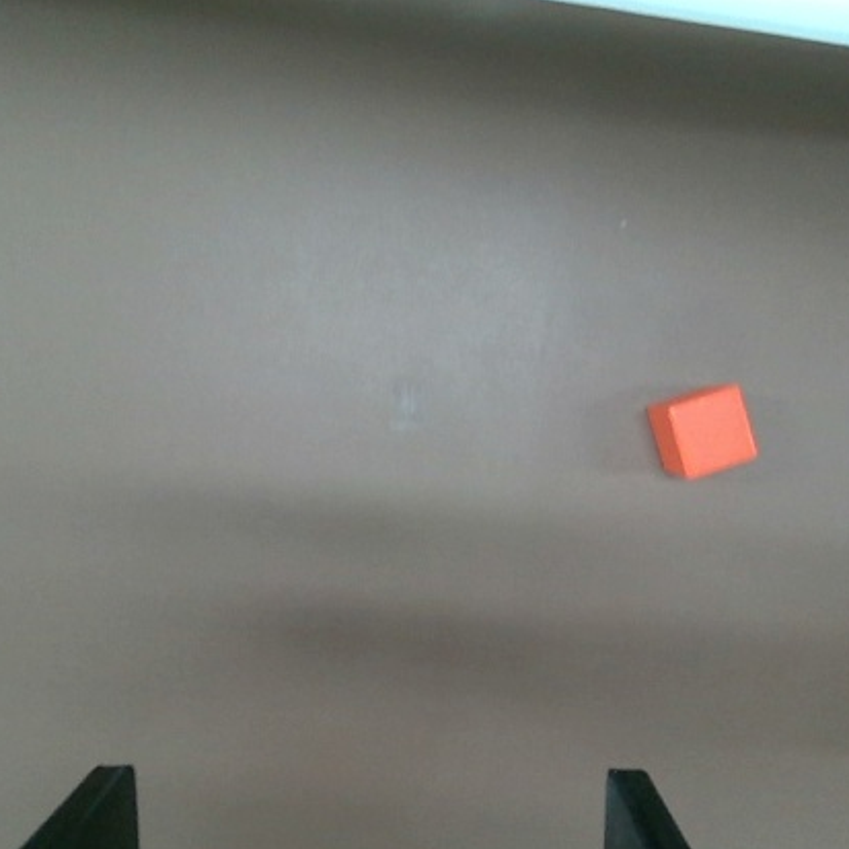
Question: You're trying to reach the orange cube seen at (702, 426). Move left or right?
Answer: right

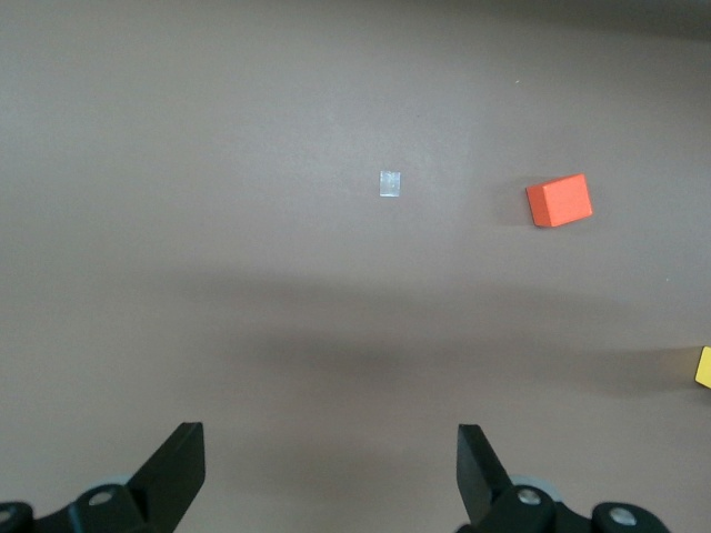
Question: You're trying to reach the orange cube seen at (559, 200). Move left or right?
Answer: right

